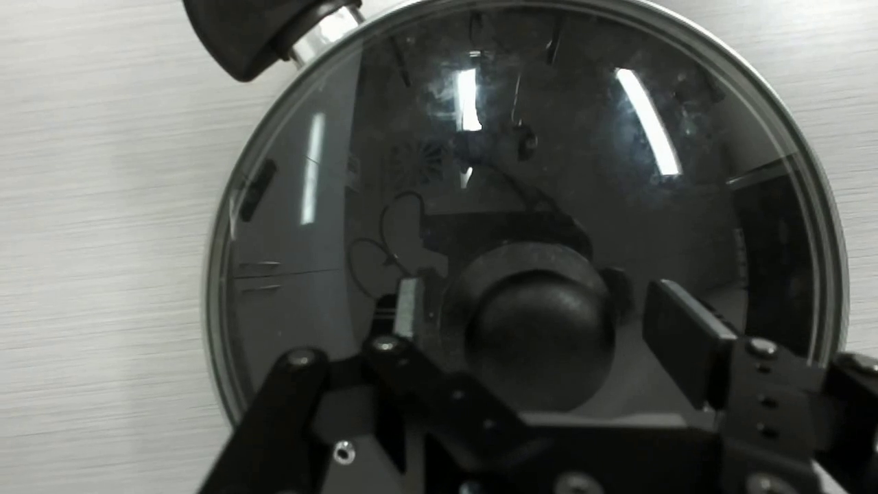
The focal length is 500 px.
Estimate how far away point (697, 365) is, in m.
0.136
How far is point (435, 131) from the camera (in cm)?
19.9
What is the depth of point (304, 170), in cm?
20.4
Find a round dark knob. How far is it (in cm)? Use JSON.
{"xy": [542, 343], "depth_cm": 16.7}
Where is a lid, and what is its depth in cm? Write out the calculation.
Position in the image: (549, 172)
Edges: (220, 210), (832, 210)
Size in pixels = 832 - 220 = 612 px
Real size ~ 24.4 cm
Depth = focal length * real size / size in pixels = 500 * 24.4 / 612 = 19.9 cm
